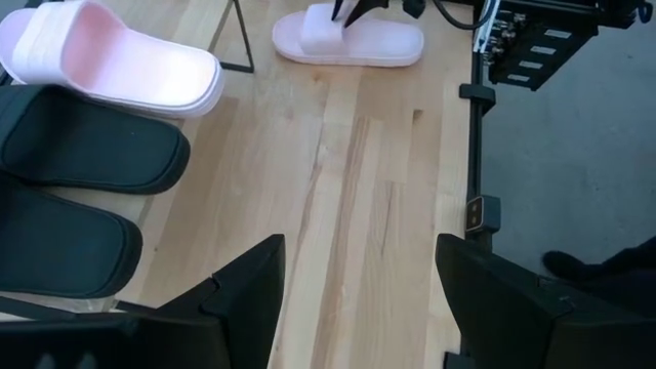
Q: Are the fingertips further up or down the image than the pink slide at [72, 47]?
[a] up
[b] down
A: [b] down
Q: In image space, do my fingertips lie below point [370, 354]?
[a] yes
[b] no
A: [b] no
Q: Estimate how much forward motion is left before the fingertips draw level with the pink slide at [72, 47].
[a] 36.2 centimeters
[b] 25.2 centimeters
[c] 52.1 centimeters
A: [b] 25.2 centimeters
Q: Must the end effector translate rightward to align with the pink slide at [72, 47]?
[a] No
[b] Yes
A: [a] No
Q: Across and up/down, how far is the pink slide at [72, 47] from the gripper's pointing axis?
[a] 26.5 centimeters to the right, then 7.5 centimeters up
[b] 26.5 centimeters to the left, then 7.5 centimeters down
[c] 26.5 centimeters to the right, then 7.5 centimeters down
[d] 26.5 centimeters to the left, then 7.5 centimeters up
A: [d] 26.5 centimeters to the left, then 7.5 centimeters up
